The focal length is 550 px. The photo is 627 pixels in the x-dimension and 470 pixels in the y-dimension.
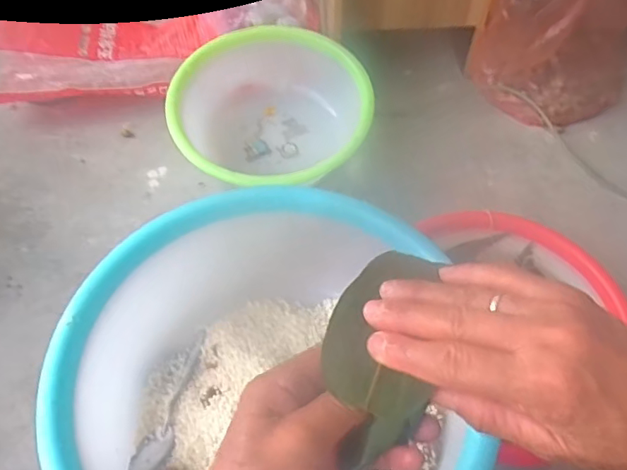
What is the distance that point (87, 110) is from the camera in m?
1.23

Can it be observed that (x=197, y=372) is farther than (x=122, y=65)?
No

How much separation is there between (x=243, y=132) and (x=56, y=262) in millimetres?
446

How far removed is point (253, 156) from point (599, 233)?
2.236 feet

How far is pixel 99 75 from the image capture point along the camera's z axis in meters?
1.16

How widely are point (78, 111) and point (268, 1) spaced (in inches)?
21.62

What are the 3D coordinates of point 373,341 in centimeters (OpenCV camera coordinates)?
(3.1, 5.5, 28.3)

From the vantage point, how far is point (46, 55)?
4.116ft

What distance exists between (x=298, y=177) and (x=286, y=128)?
227mm

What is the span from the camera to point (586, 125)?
1163 mm

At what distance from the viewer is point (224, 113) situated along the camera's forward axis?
1122mm

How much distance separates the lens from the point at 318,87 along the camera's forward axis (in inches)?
44.80

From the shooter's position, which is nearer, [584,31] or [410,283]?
[410,283]

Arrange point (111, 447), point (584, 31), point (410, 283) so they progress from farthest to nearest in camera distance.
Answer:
point (584, 31), point (111, 447), point (410, 283)

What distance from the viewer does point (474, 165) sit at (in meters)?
1.07

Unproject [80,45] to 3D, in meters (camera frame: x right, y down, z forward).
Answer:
(-0.543, -0.443, 1.275)

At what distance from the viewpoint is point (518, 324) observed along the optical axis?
0.25 meters

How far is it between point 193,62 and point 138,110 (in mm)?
228

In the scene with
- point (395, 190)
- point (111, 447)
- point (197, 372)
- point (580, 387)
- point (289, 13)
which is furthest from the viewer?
point (289, 13)

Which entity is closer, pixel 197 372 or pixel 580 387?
pixel 580 387

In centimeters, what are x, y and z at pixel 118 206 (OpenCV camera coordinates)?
(-37.2, -5.5, 104.6)

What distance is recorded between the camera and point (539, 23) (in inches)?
40.04

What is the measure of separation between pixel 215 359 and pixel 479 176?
2.284 ft
